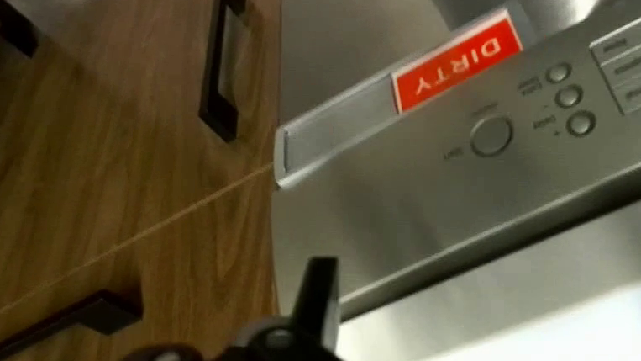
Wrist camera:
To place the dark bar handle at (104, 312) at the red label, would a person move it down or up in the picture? Up.
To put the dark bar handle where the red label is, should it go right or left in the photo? Right.
